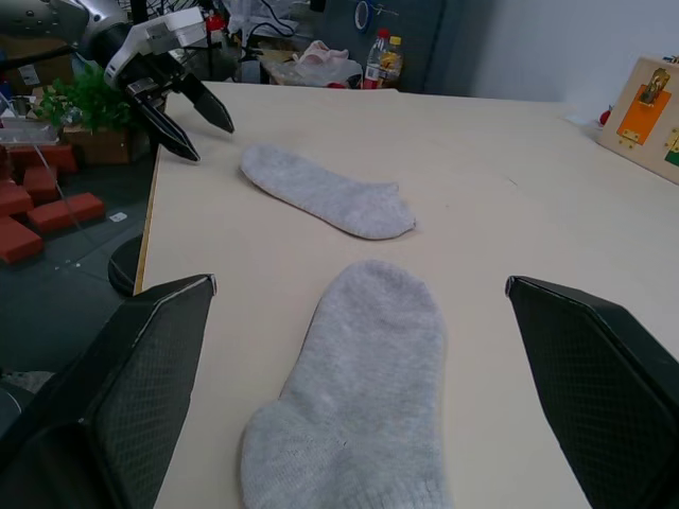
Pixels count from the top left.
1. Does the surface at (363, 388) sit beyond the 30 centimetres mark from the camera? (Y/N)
N
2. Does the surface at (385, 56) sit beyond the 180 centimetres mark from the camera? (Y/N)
N
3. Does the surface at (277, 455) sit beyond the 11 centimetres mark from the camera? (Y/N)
Y
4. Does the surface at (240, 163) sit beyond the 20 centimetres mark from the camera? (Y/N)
Y
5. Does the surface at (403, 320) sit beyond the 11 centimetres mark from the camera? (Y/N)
Y
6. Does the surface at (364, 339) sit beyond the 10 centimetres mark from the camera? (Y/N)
Y
